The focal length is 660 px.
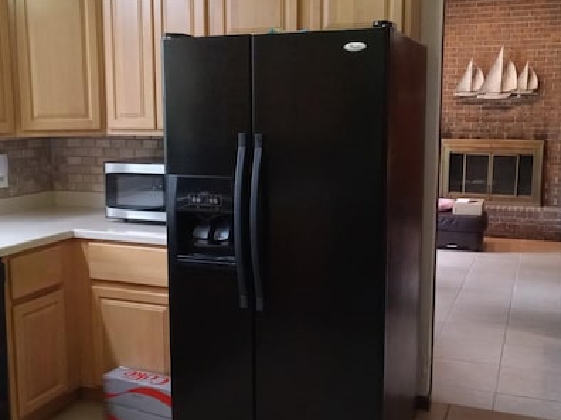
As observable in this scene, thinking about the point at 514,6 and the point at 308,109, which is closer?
the point at 308,109

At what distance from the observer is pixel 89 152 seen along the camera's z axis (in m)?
3.84

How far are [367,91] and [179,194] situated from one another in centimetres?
87

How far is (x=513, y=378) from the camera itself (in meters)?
3.69

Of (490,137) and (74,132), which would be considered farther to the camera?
(490,137)

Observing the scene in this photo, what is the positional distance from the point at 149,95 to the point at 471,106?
18.1ft

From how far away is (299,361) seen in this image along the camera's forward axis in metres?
2.59

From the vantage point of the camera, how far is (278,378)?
2628mm

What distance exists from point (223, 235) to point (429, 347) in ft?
4.22

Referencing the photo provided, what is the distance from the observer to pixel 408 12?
112 inches

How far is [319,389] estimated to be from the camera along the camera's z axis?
2574 millimetres

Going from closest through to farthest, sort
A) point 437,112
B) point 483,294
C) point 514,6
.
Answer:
point 437,112 < point 483,294 < point 514,6

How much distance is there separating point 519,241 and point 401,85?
5.60 meters

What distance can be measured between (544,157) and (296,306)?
5.93 m

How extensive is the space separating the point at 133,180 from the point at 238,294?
3.31ft

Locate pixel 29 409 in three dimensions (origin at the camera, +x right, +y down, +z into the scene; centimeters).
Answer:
(-112, 89, 293)

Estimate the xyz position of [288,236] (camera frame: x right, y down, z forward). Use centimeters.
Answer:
(3, 10, 253)

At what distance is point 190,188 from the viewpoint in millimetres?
2658

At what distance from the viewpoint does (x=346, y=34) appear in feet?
7.71

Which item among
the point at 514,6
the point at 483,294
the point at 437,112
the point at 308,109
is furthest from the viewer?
the point at 514,6

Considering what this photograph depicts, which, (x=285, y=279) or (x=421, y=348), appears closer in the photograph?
(x=285, y=279)

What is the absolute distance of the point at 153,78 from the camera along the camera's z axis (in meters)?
3.24

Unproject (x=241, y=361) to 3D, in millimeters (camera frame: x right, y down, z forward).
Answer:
(-159, 615, 2676)
